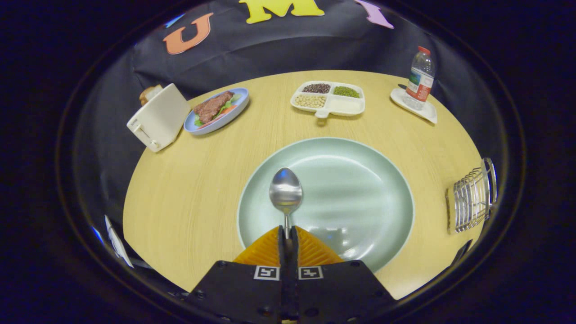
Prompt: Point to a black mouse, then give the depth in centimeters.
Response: I'd need a view that shows the black mouse, and this one doesn't.

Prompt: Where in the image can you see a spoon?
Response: <285, 193>

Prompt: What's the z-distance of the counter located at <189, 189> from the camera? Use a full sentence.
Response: The depth of the counter located at <189, 189> is 20.8 cm.

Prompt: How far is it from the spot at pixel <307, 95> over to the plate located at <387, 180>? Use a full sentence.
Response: A straight line from the spot at pixel <307, 95> to the plate located at <387, 180> would be 27.1 cm long.

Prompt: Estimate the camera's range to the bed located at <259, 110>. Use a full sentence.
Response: I can't see the bed here.

